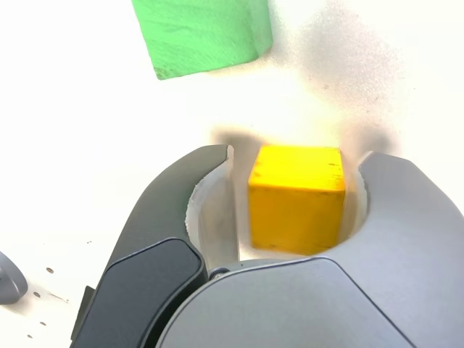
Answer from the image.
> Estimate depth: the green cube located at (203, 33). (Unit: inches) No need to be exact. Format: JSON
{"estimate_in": 4}
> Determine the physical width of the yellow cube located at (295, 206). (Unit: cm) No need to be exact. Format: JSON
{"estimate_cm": 4}
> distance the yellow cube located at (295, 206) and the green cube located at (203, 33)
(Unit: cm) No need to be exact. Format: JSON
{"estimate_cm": 7}
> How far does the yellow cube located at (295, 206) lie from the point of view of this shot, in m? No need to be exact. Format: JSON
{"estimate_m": 0.12}
